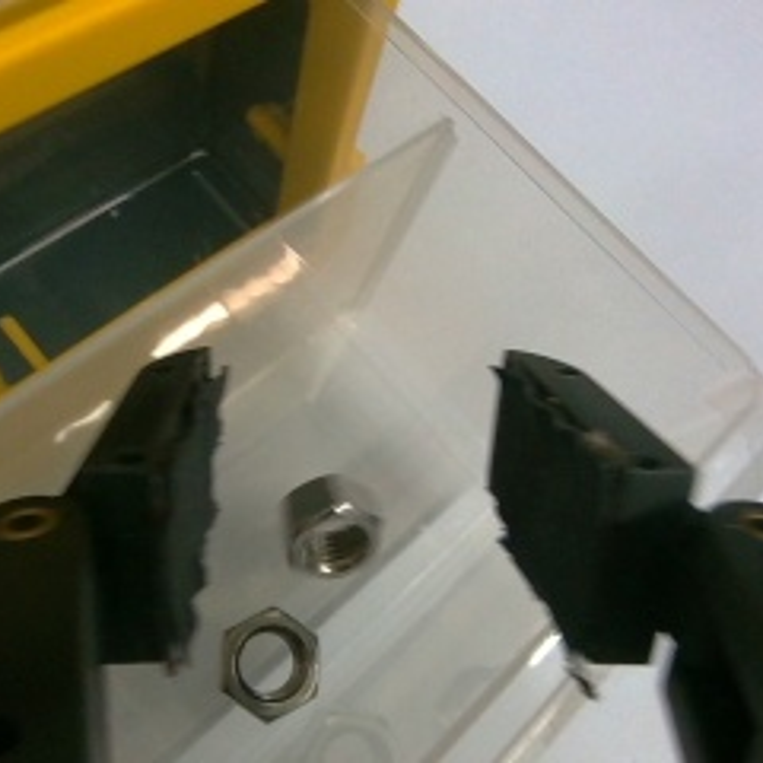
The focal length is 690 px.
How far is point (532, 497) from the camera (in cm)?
9.1
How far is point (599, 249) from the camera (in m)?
0.12
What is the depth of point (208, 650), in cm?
17.5
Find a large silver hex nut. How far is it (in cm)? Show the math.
Location: (274, 704)
Edge pixels: (224, 664), (316, 664)
Apparent size = 316 - 224 = 92 px
Real size: about 1.9 cm
Distance from the camera = focal length * real size / apparent size = 690 * 1.9 / 92 = 14.2 cm
